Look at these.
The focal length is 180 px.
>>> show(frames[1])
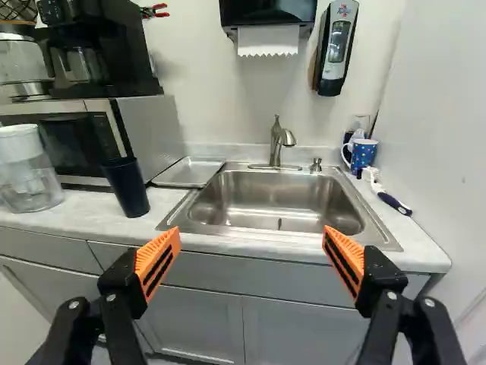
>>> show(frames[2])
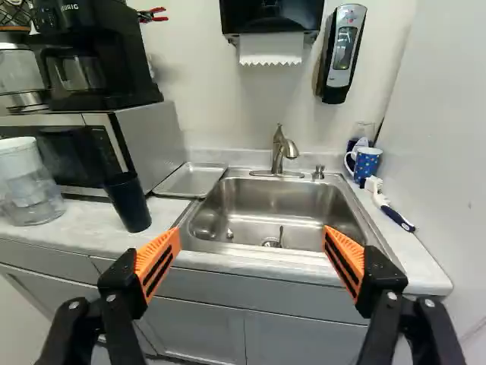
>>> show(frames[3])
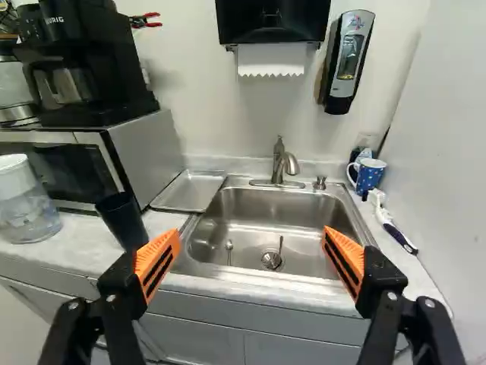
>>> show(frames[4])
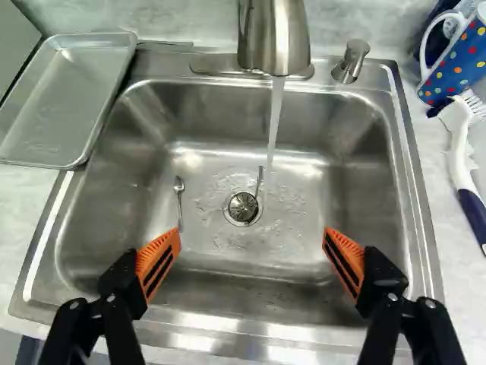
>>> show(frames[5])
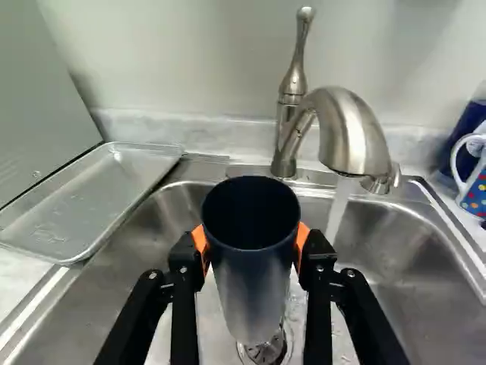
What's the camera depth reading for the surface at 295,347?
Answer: 0.352 m
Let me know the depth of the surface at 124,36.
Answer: 0.368 m
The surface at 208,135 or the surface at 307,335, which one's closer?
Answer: The surface at 307,335
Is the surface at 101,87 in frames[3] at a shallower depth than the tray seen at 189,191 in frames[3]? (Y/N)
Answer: Y
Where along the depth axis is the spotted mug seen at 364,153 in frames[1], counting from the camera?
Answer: 0.729 m
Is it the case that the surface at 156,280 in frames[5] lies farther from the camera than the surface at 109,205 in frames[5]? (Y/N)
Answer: N
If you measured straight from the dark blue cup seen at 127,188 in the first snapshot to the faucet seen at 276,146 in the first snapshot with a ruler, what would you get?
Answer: 0.570 m
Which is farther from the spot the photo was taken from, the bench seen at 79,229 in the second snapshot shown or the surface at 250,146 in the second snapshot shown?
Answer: The surface at 250,146 in the second snapshot shown
